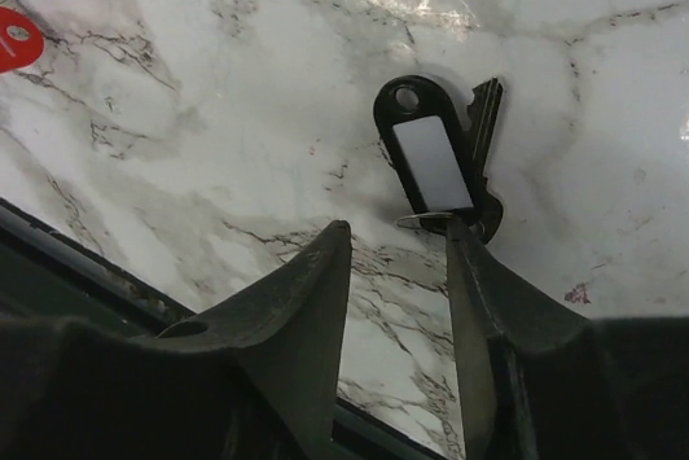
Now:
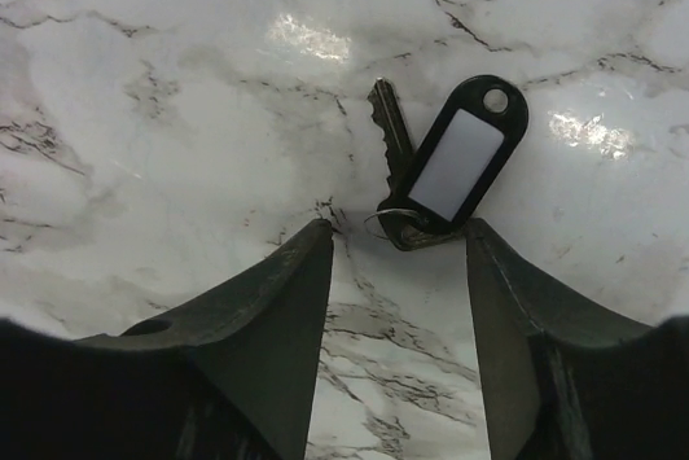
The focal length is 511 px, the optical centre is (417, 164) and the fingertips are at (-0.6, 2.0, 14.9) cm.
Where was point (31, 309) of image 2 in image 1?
[129, 214]
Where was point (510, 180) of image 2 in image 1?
[587, 131]
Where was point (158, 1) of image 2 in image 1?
out of view
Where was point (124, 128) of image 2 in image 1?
[209, 46]
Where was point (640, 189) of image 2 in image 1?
out of view
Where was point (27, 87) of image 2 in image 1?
[132, 1]
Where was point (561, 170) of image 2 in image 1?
[648, 124]
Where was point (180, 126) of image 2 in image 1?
[257, 46]
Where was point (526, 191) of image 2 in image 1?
[604, 144]
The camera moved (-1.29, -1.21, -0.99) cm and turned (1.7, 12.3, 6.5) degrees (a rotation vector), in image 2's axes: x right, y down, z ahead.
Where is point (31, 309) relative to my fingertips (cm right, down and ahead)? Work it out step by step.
Match in image 1: (129, 214)
Lens distortion: small
Without the rotation = (129, 214) rotated by (-1.7, -12.3, -6.5) degrees = (-30, 284)
Shift in x = -30 − 31 = -61 px
Pixels from centre = -30 − 417 = -447 px
Depth = (focal length × move right − pixels from centre × move ahead) ÷ shift = (511 × (-1.29) − (-447) × (-0.99)) ÷ (-61) = (-659.19 − 442.53) ÷ (-61) = -1101.72 ÷ (-61) = 18.1 cm
Right of the camera ≈ -13.9 cm
Down from the camera ≈ 5.2 cm
From the fingertips = (right, down, depth) − fingertips = (-13.9, 5.2, 18.1) − (-0.6, 2.0, 14.9) = (-13.3, 3.2, 3.2) cm
Between the fingers? no
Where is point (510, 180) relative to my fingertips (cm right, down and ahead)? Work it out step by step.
Match in image 1: (587, 131)
Lens distortion: small
Without the rotation = (587, 131) rotated by (-1.7, -12.3, -6.5) degrees = (468, 135)
Shift in y = 135 − 180 = -45 px
Pixels from centre = 135 − 164 = -29 px
Depth = (focal length × move down − pixels from centre × move ahead) ÷ shift = (511 × (-1.21) − (-29) × (-0.99)) ÷ (-45) = (-618.31 − 28.71) ÷ (-45) = -647.02 ÷ (-45) = 14.4 cm
Right of the camera = (x − centre x) × depth ÷ focal length = (510 − 417) × 14.4 ÷ 511 = 2.6 cm
Down from the camera = (y − centre y) × depth ÷ focal length = (180 − 164) × 14.4 ÷ 511 = 0.5 cm
From the fingertips = (right, down, depth) − fingertips = (2.6, 0.5, 14.4) − (-0.6, 2.0, 14.9) = (3.2, -1.5, -0.5) cm
Between the fingers? maybe
